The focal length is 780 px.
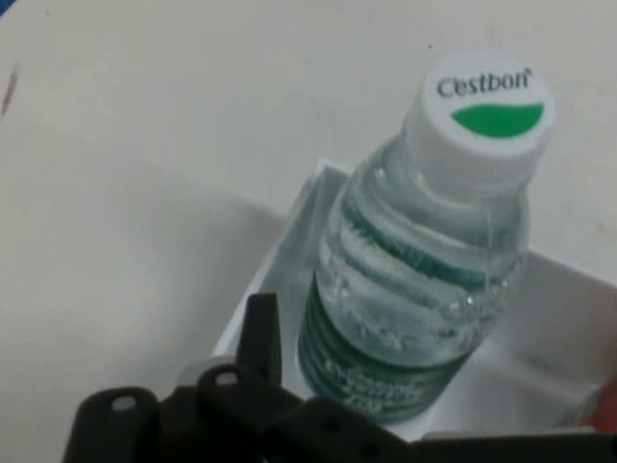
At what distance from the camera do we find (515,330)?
32.6 cm

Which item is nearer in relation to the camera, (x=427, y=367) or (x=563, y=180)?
(x=427, y=367)

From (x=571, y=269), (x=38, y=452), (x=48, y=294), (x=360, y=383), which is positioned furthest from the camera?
(x=48, y=294)

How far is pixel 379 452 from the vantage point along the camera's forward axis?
10.7cm

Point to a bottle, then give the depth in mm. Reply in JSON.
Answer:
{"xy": [422, 270], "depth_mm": 202}

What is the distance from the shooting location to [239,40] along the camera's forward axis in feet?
1.390

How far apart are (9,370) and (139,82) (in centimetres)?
15.9

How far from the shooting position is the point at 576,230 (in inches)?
15.07

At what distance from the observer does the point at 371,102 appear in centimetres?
41.1

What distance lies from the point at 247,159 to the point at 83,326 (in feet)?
0.367

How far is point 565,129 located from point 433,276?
0.245m

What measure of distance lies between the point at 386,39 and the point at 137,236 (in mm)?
180

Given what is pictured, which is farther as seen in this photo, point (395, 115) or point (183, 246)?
point (395, 115)

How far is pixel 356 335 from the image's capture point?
0.232 m

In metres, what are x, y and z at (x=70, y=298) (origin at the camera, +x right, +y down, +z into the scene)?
(-0.102, 0.029, 0.342)

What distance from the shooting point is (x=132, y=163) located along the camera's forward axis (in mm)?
378

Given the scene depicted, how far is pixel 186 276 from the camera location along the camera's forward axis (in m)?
0.351

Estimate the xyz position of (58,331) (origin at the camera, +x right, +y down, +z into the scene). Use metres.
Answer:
(-0.105, 0.042, 0.334)
